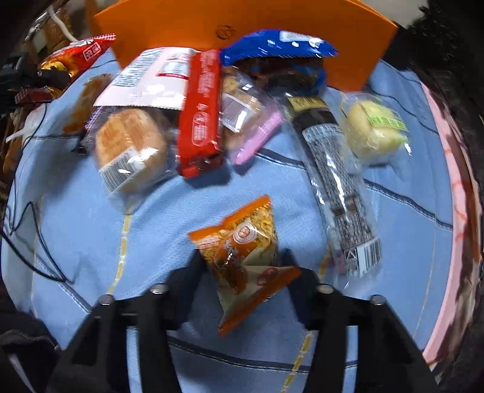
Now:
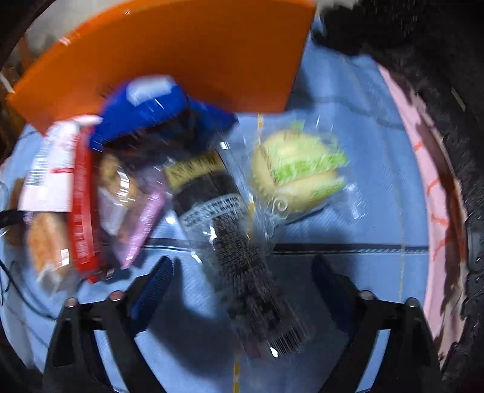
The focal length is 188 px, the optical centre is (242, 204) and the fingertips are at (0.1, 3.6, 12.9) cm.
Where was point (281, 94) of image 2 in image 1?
[361, 78]
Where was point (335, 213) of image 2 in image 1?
[393, 171]
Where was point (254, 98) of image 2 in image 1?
[342, 75]
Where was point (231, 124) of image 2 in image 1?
[325, 88]
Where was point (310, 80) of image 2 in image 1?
[371, 78]
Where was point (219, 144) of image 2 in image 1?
[321, 97]
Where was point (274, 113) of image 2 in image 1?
[352, 91]
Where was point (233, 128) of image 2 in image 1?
[325, 92]
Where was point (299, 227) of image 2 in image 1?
[372, 171]
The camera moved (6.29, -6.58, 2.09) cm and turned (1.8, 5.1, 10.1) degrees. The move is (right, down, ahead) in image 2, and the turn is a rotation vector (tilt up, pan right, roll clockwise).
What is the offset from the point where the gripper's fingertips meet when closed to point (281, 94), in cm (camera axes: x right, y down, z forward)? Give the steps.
Same point in image 1: (361, 78)
Lens distortion: too large to triangulate
Depth by eye ≈ 13.8 cm
Right of the camera ≈ 3.3 cm
Down from the camera ≈ -9.5 cm
From the fingertips = (right, down, depth) − fingertips = (3.3, -9.5, 13.8) − (0.1, 3.6, 12.9) = (3.2, -13.1, 0.9) cm
Would closing now pinch that exact spot? no
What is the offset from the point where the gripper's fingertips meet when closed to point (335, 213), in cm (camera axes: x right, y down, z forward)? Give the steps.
Same point in image 1: (393, 171)
Lens distortion: too large to triangulate
Depth by eye ≈ 14.3 cm
Right of the camera ≈ 7.8 cm
Down from the camera ≈ 0.7 cm
From the fingertips = (right, down, depth) − fingertips = (7.8, 0.7, 14.3) − (0.1, 3.6, 12.9) = (7.7, -2.9, 1.4) cm
Would closing now pinch that exact spot? no
